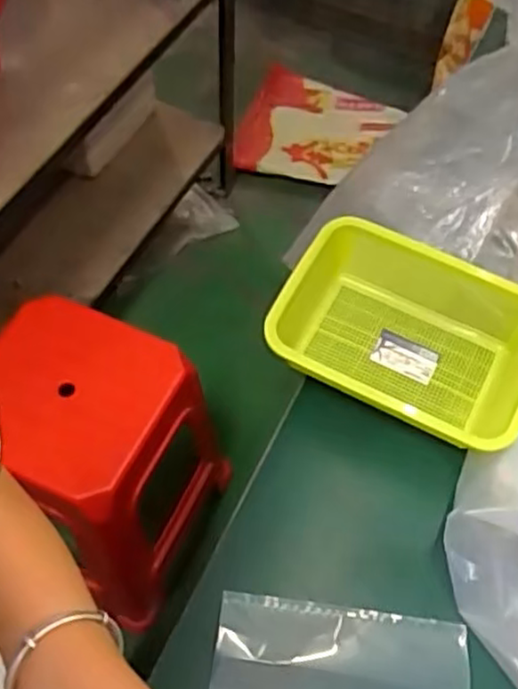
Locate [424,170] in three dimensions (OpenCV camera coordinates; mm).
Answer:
(203, -212, 885)

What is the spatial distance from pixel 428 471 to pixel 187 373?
0.432m

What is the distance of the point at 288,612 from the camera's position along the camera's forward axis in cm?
62.6

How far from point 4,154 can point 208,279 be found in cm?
67.5

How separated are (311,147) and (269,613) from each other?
1.549 meters

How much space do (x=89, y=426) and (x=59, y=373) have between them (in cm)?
10.0

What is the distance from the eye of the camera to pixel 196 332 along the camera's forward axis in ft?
5.996

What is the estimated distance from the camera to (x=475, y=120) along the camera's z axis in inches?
33.98

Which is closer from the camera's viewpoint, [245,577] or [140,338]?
[245,577]

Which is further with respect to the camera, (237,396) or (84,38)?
(237,396)

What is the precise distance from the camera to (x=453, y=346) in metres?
0.791

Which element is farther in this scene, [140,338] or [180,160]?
[180,160]

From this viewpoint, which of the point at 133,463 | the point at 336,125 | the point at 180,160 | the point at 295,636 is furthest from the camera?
the point at 336,125

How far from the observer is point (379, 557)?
706 mm

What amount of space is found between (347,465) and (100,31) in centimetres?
104.9

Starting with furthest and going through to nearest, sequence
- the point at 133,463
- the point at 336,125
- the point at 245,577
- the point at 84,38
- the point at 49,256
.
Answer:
the point at 336,125, the point at 49,256, the point at 84,38, the point at 133,463, the point at 245,577

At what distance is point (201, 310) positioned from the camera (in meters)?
1.820

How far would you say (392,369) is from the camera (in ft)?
2.524

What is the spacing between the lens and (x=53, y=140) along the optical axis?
1230 mm

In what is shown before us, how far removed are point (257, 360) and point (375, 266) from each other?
39.08 inches

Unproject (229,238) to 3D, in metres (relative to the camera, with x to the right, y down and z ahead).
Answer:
(-0.079, -0.276, 1.870)

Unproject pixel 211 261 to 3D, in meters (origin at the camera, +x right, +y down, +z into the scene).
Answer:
(-0.124, -0.212, 1.832)

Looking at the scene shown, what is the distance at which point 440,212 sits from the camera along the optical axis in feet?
2.713
